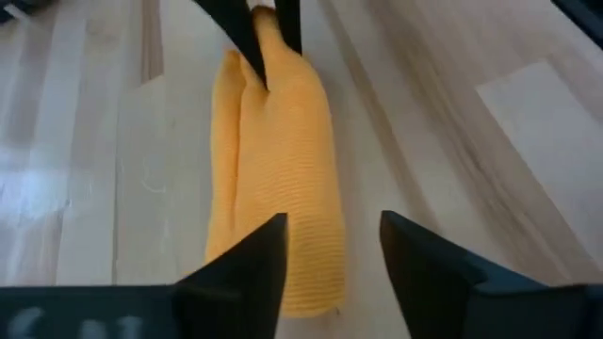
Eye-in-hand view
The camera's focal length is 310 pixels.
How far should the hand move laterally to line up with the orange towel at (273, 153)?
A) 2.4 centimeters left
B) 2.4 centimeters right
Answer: A
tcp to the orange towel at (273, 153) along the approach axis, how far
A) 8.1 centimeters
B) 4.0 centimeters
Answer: B
